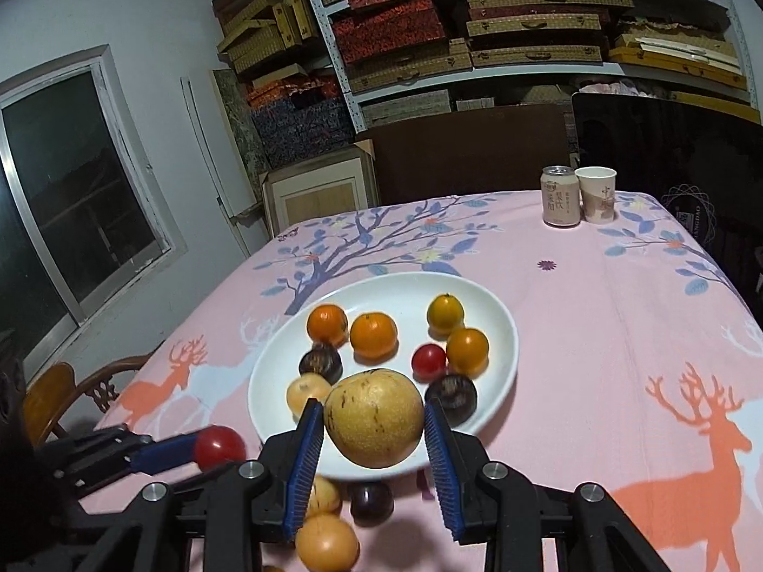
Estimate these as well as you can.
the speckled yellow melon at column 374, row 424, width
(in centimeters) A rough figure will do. Just about 4 cm.
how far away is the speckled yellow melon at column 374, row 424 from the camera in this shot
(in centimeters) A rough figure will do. Close to 11 cm.
